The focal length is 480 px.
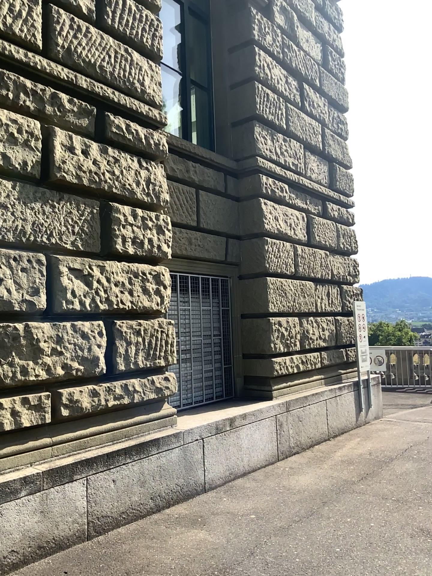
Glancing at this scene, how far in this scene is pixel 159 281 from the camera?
445 cm

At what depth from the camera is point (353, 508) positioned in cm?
401

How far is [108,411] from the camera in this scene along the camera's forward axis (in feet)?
12.7

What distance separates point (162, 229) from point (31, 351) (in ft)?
5.60

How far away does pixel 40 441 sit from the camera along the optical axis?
11.2 feet

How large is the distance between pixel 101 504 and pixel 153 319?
1556 mm

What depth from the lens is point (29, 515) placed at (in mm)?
3107

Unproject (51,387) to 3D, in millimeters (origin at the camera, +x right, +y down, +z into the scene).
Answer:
(-1192, 769, 3498)

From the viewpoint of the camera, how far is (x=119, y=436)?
155 inches

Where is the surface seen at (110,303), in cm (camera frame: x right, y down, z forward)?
(-87, 18, 399)

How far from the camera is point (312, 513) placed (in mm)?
3926

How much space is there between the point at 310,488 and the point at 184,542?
1.62 meters

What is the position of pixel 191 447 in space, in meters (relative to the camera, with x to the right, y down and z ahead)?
(-0.22, 1.52, 4.39)

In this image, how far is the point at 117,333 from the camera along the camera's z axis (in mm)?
4023

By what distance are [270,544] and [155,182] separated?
3.18 metres

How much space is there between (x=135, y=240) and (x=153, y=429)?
5.52 ft

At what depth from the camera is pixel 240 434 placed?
4.95 metres
